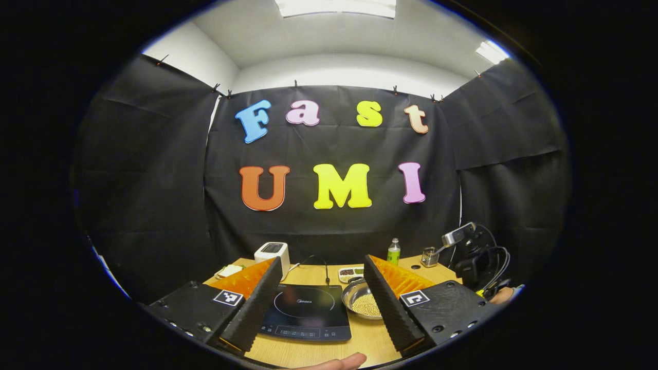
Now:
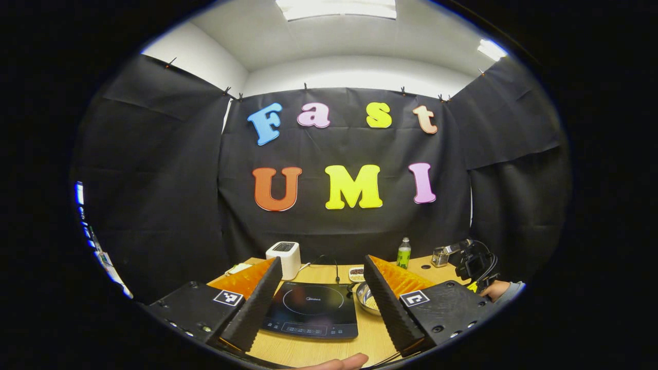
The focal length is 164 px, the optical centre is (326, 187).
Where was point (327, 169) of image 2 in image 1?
[315, 168]
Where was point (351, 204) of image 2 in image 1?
[340, 204]
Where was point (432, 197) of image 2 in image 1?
[421, 197]
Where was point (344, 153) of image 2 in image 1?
[333, 152]
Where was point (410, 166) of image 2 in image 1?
[400, 166]
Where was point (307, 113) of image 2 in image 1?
[296, 110]
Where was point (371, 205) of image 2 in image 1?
[360, 205]
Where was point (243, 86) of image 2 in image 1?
[232, 82]
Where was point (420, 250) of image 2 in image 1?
[409, 250]
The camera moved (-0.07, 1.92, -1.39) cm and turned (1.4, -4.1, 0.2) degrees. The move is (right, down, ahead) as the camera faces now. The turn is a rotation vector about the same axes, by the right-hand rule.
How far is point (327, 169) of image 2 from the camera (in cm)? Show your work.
Match in image 1: (315, 168)
Lens distortion: small
Corrected for the turn = (315, 168) rotated by (-1.4, 4.1, -0.2) degrees = (327, 172)
Shift in y = 172 - 169 = 3 px, too small to triangulate
Depth by eye ≈ 96.0 cm
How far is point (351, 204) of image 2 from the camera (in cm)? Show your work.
Match in image 1: (340, 204)
Lens distortion: small
Corrected for the turn = (340, 204) rotated by (-1.4, 4.1, -0.2) degrees = (352, 208)
Shift in y = 208 - 204 = 4 px, too small to triangulate
Depth by eye ≈ 92.8 cm
